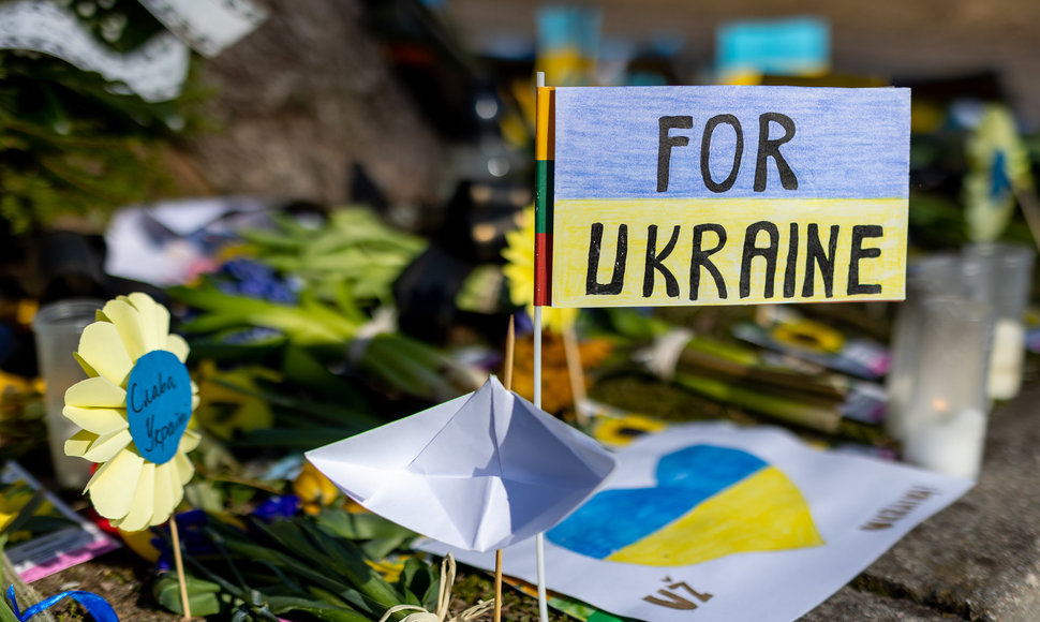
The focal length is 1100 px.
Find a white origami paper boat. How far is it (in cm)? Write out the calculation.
Position in the image: (470, 469)
Endpoints: (307, 458), (613, 467)
Apparent size = √((613 - 307)² + (467 - 458)²) = 306 px
Actual size ≈ 14.2 cm
Distance = focal length × actual size / apparent size = 1100 × 14.2 / 306 = 51.0 cm
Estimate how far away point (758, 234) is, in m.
0.57
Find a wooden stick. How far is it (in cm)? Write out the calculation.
Position in the image: (576, 374)
Endpoints: (568, 326), (583, 427)
Apparent size = √((583 - 568)² + (427 - 326)²) = 102 px
Actual size ≈ 7.8 cm
Distance = focal length × actual size / apparent size = 1100 × 7.8 / 102 = 84.1 cm
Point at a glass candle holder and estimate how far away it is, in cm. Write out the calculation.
Position in the image: (62, 375)
Endpoints: (60, 300), (64, 487)
Apparent size = √((64 - 60)² + (487 - 300)²) = 187 px
Actual size ≈ 11.9 cm
Distance = focal length × actual size / apparent size = 1100 × 11.9 / 187 = 70.0 cm
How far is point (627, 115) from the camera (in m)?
0.54
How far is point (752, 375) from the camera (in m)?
0.88
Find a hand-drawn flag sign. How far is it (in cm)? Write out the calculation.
Position in the image: (723, 195)
Endpoints: (539, 198), (906, 192)
Apparent size = √((906 - 539)² + (198 - 192)²) = 367 px
Actual size ≈ 18.6 cm
Distance = focal length × actual size / apparent size = 1100 × 18.6 / 367 = 55.7 cm
